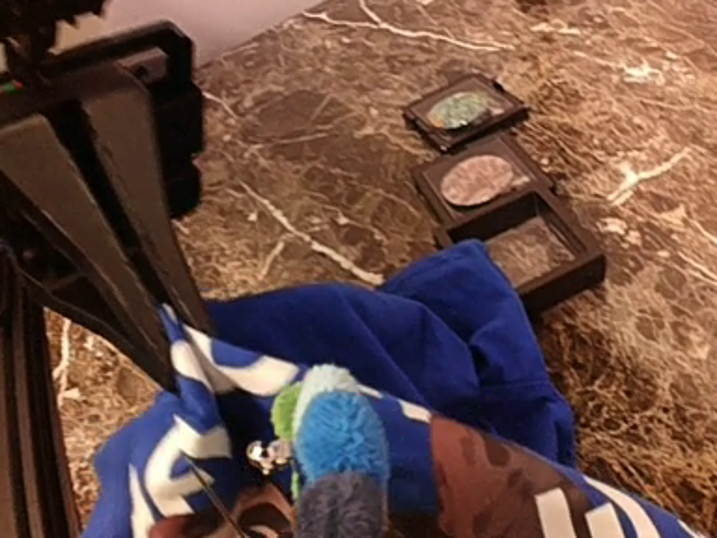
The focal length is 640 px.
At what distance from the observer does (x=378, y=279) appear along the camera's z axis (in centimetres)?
36.4

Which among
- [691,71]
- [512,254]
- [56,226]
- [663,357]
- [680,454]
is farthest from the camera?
[691,71]

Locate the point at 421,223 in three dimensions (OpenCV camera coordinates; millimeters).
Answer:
(38, -28, 386)

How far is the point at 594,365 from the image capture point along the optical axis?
0.927ft

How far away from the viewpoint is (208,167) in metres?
0.51

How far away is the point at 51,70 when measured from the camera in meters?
0.17

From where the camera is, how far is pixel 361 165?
445 millimetres

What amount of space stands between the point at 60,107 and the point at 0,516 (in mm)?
278

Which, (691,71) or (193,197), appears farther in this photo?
(691,71)

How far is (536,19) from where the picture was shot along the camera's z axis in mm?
519

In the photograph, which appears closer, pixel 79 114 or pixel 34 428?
pixel 79 114

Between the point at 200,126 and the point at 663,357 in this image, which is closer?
the point at 200,126

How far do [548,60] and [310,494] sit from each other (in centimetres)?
46.0

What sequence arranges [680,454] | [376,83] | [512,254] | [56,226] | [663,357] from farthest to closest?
[376,83], [512,254], [663,357], [680,454], [56,226]

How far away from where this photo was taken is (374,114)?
0.49 meters

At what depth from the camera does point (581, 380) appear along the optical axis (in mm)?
279

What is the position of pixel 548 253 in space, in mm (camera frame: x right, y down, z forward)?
(102, -8, 334)

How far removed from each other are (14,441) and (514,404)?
1.006ft

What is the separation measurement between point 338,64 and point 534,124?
220 millimetres

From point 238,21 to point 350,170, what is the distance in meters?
0.35

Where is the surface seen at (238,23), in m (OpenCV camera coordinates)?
(-0.137, -0.280, 0.685)

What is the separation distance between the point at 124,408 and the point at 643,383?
0.918ft

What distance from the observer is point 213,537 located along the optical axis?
0.14 meters
